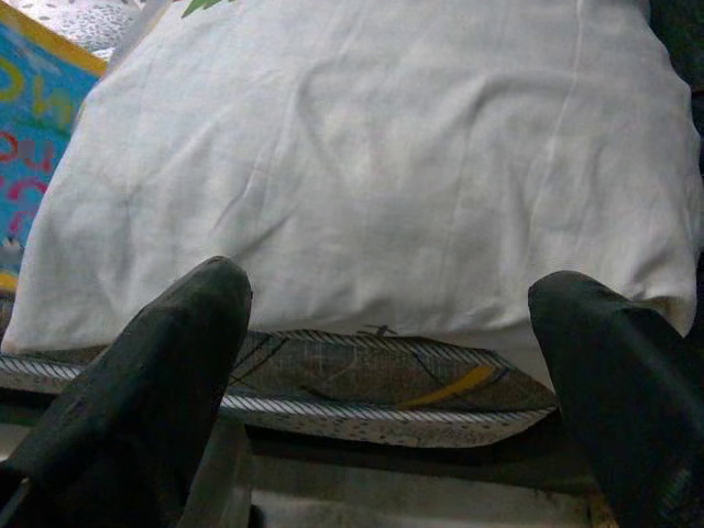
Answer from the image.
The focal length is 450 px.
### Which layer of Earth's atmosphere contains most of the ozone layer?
The stratosphere

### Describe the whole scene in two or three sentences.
A white, slightly wrinkled pillow lies on what looks like a patterned mattress with striped edging. Two dark gripper fingers reach in from the bottom corners, and a bright blue item with a yellow border and colourful lettering is at the left edge.

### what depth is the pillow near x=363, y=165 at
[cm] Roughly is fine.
Close to 19 cm.

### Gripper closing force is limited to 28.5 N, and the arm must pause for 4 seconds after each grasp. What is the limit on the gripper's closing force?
28.5 N

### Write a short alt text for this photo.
A robot gripper's dark fingers in front of a white pillow on a patterned mattress.

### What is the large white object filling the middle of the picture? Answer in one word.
Pillow

